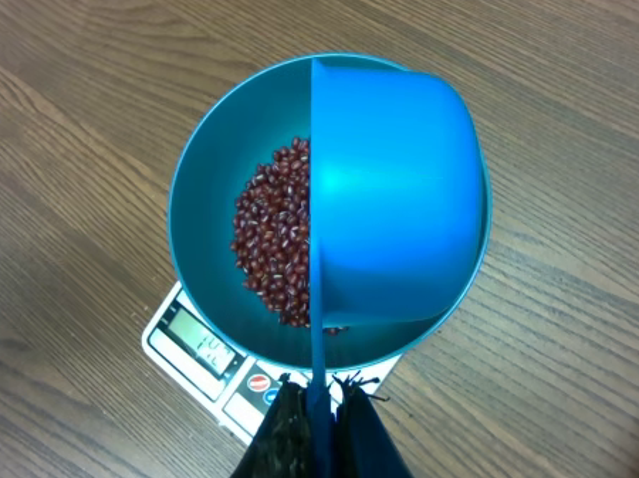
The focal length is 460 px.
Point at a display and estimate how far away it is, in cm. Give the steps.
Location: (208, 348)
Opposite edges: (173, 318), (227, 364)
Apparent span = √((227 − 173)² + (364 − 318)²) = 71 px
Actual span ≈ 5.1 cm
Depth = focal length × actual span / apparent span = 460 × 5.1 / 71 = 33.0 cm
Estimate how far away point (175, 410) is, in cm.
32.9
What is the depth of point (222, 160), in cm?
27.8
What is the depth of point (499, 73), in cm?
34.2
